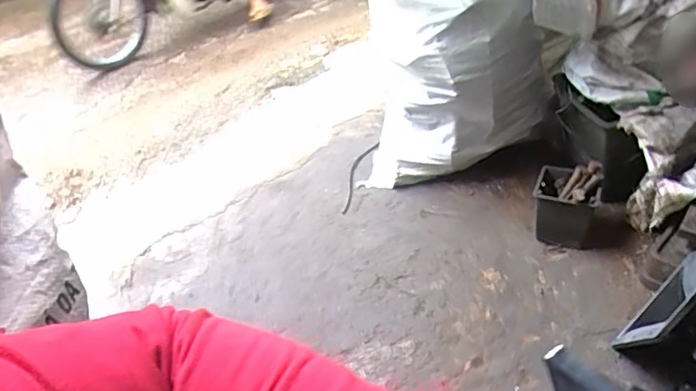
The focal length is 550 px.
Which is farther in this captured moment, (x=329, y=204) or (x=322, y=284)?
(x=329, y=204)

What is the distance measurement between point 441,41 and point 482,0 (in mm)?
123

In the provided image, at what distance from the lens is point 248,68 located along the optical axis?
9.309 feet

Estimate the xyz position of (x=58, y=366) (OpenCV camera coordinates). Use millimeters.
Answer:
(-123, 73, 233)

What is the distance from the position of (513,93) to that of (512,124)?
0.089m

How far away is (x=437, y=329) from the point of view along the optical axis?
3.685ft

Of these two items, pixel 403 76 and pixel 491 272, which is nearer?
pixel 491 272

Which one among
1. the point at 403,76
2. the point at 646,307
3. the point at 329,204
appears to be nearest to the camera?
the point at 646,307

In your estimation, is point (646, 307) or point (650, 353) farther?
point (646, 307)

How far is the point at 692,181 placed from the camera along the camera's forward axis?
3.714ft

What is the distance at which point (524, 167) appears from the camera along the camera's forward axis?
4.912ft

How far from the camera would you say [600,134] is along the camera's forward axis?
1.227m

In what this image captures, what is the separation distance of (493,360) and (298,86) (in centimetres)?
180.0

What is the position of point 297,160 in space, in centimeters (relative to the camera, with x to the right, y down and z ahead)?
(-16.4, -11.4, 177.6)

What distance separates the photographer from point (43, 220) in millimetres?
509

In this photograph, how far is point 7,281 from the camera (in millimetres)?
453

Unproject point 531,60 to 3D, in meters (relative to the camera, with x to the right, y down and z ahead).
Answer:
(0.465, -0.342, 1.389)

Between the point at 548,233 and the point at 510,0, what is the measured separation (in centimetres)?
52.8

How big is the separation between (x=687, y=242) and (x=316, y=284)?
2.587 feet

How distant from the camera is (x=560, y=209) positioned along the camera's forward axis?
1209 mm

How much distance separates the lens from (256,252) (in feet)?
4.633

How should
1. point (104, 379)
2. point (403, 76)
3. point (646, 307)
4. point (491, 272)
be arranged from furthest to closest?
1. point (403, 76)
2. point (491, 272)
3. point (646, 307)
4. point (104, 379)

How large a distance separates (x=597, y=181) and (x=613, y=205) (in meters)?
0.185
